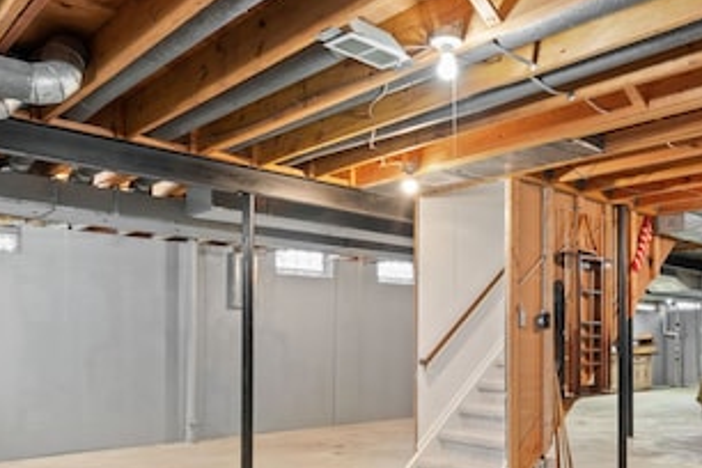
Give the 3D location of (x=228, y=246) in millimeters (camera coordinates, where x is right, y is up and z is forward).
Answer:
(-1367, -202, 8584)

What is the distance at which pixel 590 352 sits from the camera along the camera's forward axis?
18.0ft

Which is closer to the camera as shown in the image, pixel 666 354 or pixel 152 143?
pixel 152 143

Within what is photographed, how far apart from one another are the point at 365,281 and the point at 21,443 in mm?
4591

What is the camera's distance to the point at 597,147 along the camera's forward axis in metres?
4.24

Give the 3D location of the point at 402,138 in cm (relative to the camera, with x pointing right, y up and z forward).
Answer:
(37, 61, 466)

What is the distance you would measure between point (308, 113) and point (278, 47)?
31.3 inches

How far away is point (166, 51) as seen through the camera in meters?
3.21

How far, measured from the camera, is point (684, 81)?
3394 millimetres

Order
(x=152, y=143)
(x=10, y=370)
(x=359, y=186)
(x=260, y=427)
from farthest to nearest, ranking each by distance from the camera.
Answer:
(x=260, y=427) > (x=10, y=370) > (x=359, y=186) > (x=152, y=143)

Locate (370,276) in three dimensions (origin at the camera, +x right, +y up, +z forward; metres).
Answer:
(0.34, -0.64, 10.06)

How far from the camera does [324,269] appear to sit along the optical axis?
9614mm

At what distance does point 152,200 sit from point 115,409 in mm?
2805

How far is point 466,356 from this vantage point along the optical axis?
226 inches

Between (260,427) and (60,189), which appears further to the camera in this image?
(260,427)

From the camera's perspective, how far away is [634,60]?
313 cm

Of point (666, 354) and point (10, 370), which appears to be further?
point (666, 354)

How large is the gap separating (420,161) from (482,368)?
5.72 ft

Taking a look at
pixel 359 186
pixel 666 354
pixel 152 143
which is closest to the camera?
pixel 152 143

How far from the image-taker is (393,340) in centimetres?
1012

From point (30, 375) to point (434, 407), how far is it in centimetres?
419

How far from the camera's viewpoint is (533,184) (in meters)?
5.17

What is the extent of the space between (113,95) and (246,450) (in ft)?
7.59
